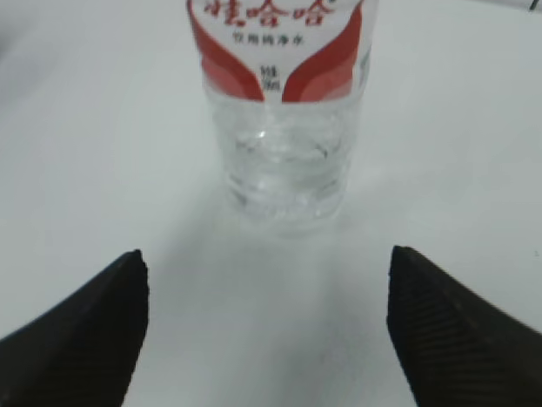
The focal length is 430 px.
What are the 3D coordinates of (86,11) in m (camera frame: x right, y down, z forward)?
(-0.155, -0.161, 0.356)

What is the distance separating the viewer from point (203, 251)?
24.1 cm

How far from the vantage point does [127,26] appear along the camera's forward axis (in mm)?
345

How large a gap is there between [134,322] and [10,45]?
12.66 inches

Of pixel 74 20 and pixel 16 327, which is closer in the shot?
pixel 16 327

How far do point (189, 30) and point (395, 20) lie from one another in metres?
0.166

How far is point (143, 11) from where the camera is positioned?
355 mm

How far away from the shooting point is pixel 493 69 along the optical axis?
0.311m

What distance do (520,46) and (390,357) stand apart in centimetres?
25.9

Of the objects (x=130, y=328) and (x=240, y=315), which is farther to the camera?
(x=240, y=315)

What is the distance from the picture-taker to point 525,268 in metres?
0.234

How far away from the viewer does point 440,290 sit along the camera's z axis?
94mm

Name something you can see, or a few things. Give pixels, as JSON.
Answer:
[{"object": "bottle", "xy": [284, 108]}]

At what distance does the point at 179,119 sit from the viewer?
0.953 feet

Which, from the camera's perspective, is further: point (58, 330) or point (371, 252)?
point (371, 252)

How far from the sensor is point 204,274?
0.234 m

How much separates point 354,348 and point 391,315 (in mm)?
105

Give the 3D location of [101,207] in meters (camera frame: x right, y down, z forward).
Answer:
(-0.101, 0.003, 0.256)
